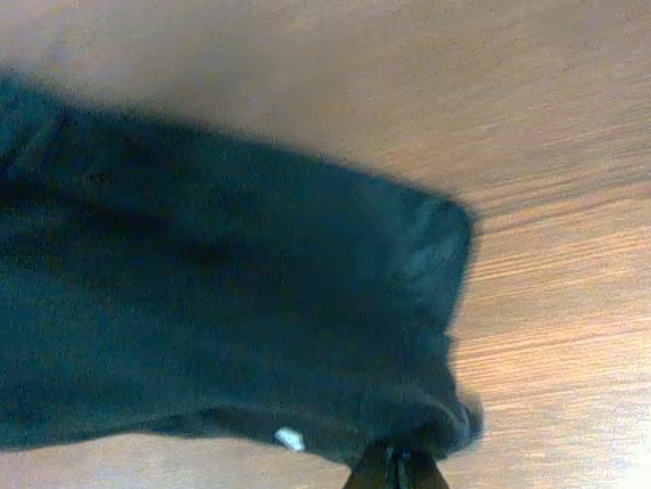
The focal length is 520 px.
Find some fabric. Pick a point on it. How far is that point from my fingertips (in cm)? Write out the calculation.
Where the fingertips would meet: pixel (392, 470), depth ≈ 9.5 cm
Fabric: pixel (163, 279), depth ≈ 34.3 cm
Ahead = object depth − fingertip depth = 34.3 − 9.5 = 24.8 cm
Right of the fingertips ≈ -15.3 cm
Down from the fingertips ≈ -3.6 cm
Distance = √(ahead² + right² + down²) = √(24.8² + (-15.3)² + (-3.6)²) = 29.4 cm
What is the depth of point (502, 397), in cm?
30.1
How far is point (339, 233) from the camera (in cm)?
32.9
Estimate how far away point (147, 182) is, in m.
0.37
